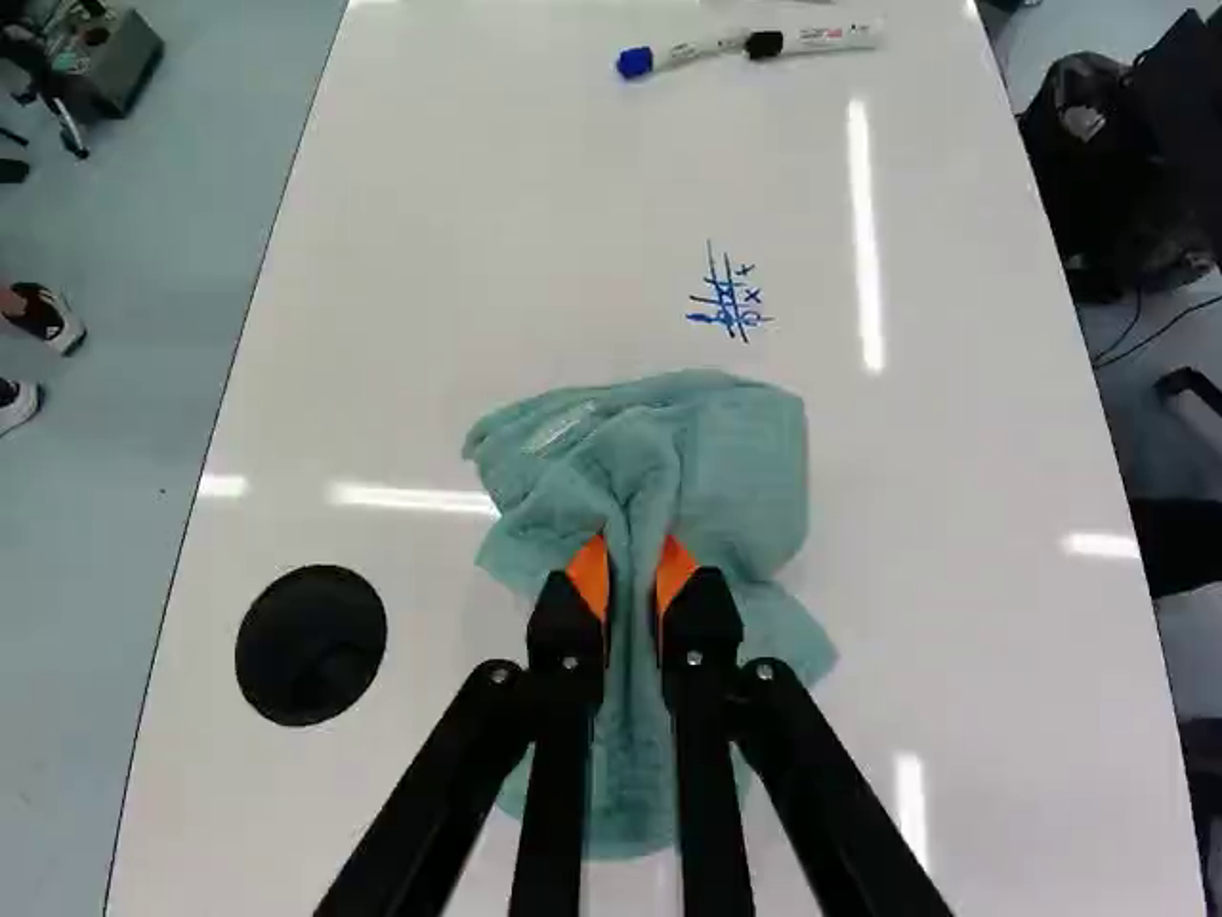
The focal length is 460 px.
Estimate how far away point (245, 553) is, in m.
0.29
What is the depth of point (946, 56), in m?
0.39
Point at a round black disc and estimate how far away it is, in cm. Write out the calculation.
Position in the image: (310, 642)
Edge pixels: (311, 566), (311, 725)
Size in the image = 725 - 566 = 159 px
Real size: about 9.1 cm
Distance from the camera = focal length * real size / size in the image = 460 * 9.1 / 159 = 26.3 cm
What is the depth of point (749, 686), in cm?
12.2
